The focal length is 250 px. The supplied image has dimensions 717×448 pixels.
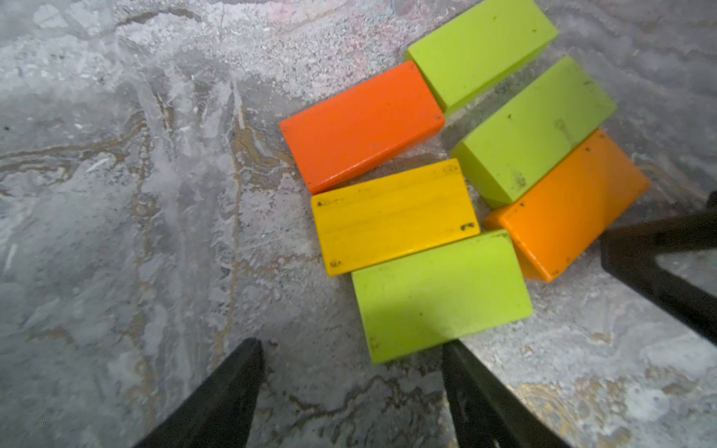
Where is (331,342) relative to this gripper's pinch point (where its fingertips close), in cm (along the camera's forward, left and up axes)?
(0.1, 0.9, 0.3)

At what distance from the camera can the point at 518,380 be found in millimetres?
95

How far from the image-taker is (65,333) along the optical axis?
95mm

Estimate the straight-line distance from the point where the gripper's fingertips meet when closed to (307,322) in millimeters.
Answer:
21

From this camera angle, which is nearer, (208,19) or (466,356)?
(466,356)

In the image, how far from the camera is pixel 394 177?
3.59 inches

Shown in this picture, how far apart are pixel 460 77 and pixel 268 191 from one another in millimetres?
88

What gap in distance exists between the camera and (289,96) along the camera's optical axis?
0.11 metres

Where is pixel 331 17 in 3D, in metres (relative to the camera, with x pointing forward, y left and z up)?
(0.116, 0.010, 0.084)

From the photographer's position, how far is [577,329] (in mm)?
98

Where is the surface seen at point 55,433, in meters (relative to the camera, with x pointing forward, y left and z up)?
(0.091, 0.108, -0.075)

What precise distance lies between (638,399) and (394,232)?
4.39 inches

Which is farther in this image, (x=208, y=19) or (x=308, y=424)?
(x=208, y=19)

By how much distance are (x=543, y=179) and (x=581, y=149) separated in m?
0.02

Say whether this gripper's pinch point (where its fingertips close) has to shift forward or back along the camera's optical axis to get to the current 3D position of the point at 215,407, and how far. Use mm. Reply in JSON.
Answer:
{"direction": "back", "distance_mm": 30}

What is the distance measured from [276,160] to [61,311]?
0.10 meters

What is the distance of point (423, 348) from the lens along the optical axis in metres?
0.08

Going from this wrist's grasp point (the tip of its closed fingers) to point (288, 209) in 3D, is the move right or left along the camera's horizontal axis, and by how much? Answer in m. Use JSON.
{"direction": "left", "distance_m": 0.027}

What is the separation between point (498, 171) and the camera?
0.301 feet

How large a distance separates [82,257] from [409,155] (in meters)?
0.14

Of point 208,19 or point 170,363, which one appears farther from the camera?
point 208,19

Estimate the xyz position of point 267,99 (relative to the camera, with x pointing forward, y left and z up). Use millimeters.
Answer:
(110, 37, 46)

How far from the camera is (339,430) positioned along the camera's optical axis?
0.09 m

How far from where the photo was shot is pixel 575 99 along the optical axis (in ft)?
0.32

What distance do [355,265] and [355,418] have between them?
0.06m
